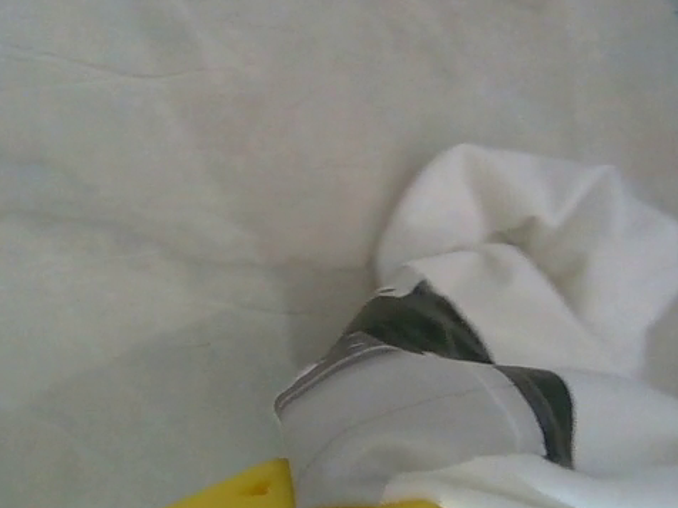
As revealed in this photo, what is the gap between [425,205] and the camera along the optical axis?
8.66 inches

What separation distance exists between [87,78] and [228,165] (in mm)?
47

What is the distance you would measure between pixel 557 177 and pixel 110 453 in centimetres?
19.8

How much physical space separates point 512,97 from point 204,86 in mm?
175

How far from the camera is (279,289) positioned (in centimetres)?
17.9

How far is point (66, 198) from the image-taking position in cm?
14.0

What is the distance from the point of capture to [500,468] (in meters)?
0.09

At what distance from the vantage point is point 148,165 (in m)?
0.16

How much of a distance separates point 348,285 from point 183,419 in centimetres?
7.5

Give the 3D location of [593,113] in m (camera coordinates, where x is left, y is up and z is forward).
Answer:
(-0.150, 0.083, 0.347)

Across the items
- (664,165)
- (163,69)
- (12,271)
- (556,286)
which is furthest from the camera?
(664,165)

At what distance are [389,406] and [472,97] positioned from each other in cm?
20.8

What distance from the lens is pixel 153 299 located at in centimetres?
15.0

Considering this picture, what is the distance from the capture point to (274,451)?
167 millimetres

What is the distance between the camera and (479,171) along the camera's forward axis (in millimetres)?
231

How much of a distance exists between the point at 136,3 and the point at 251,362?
0.365 feet

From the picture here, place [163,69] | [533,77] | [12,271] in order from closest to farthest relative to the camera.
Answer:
[12,271] < [163,69] < [533,77]

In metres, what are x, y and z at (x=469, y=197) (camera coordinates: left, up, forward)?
(-0.052, 0.023, 0.229)

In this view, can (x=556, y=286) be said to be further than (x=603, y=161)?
No

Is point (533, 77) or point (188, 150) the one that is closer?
point (188, 150)

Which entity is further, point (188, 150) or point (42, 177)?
point (188, 150)

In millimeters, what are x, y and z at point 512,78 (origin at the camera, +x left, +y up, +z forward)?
(-86, 88, 292)

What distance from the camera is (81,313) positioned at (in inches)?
5.41
